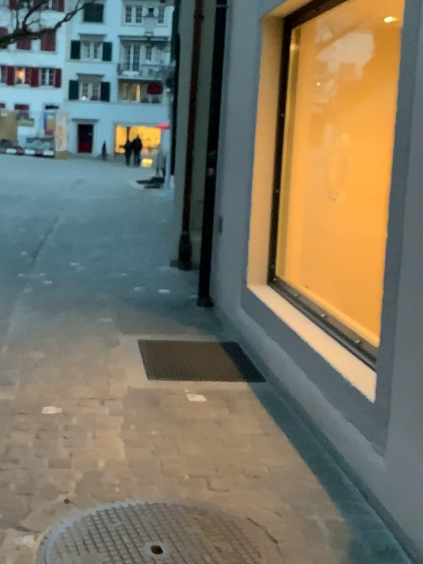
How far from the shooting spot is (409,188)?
276cm

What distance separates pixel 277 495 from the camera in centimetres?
317

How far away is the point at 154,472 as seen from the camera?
3.31m

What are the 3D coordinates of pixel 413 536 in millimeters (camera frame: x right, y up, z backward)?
(607, -762, -2723)

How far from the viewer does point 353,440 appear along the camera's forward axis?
328 cm

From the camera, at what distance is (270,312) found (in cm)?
466

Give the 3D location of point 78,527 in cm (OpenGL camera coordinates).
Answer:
(-43, -79, -283)

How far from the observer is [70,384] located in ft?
14.3

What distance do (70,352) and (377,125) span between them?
87.0 inches

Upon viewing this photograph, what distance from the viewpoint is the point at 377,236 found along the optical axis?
12.6 feet

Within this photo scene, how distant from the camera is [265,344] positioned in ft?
15.3

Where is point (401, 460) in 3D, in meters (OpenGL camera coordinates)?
(0.60, -0.56, -2.82)

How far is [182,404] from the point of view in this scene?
4154 millimetres
